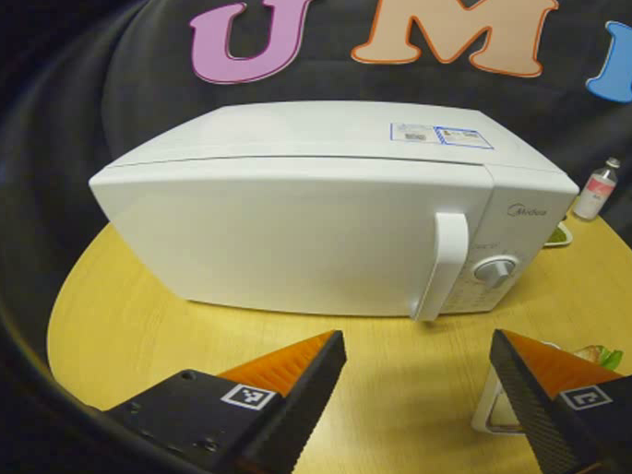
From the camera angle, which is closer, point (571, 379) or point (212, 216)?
point (571, 379)

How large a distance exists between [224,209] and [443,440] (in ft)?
1.031

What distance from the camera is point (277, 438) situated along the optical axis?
76 millimetres

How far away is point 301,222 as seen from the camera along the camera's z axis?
0.708 feet

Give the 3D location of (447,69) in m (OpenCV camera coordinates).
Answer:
(0.200, -0.334, 0.396)

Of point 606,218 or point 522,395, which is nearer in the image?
point 522,395

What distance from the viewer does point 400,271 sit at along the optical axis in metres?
0.249

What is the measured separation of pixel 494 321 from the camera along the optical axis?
0.307 metres

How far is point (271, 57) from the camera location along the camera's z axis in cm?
45.9

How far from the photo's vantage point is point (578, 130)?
1.288 ft

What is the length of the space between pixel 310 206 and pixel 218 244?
106 mm

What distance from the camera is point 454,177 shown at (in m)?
0.166

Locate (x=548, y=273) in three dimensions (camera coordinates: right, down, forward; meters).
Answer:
(0.350, 0.069, 0.346)

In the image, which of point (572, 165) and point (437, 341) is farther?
point (572, 165)

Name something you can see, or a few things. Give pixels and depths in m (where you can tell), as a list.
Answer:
- dial [495,270]: 0.213 m
- white microwave [308,236]: 0.228 m
- container [495,410]
- round wooden table [399,410]: 0.250 m

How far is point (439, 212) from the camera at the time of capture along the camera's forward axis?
185 millimetres

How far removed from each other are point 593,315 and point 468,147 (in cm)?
35.3

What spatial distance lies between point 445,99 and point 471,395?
1.723ft
